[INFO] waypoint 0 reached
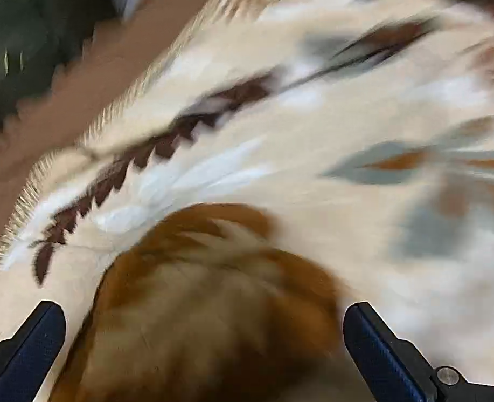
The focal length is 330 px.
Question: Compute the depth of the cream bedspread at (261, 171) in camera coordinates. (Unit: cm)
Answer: around 20.0cm

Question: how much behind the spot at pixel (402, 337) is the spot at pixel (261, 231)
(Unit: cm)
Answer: around 3.8cm

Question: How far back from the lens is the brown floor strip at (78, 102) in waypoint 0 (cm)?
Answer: around 29.3cm

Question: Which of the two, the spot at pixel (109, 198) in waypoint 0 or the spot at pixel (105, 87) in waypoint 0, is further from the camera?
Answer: the spot at pixel (105, 87) in waypoint 0

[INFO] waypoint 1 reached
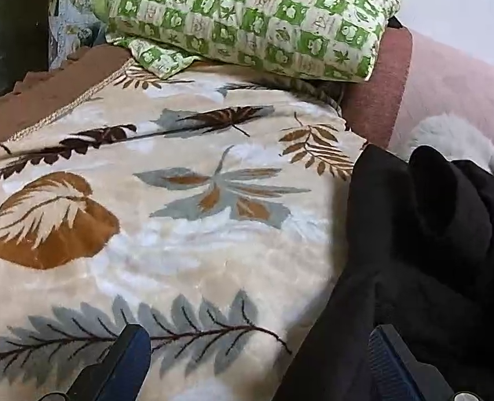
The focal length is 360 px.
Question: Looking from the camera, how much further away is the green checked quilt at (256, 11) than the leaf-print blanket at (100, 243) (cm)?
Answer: around 24.3cm

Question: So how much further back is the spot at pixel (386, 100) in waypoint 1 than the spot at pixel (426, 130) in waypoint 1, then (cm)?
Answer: around 14.2cm

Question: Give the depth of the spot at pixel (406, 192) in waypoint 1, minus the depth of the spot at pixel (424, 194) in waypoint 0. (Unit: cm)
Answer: 12.1cm

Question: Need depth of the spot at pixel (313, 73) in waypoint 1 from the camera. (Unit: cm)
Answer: around 53.6cm

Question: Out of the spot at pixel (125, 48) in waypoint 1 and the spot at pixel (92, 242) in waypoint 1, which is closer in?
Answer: the spot at pixel (92, 242) in waypoint 1

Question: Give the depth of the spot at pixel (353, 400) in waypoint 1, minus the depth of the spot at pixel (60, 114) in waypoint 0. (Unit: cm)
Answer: -13.0cm

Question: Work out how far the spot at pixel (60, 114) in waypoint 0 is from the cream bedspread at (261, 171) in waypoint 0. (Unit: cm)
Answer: around 22.0cm

